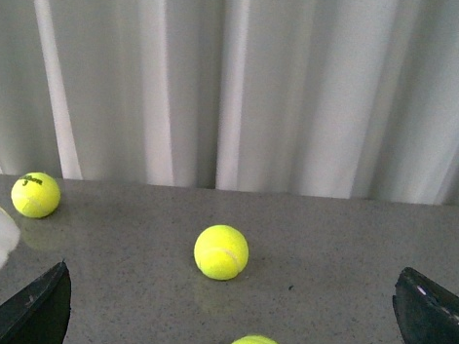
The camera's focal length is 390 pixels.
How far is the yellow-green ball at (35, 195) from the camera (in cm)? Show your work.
Physical size ≈ 6.8 cm
Edges: (11, 195), (59, 195)
Apparent size = 59 − 11 = 48 px
Distance = focal length × physical size / apparent size = 390 × 6.8 / 48 = 55.2 cm
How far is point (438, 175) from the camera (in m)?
0.634
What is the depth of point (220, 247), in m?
0.454
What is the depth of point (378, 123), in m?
0.619
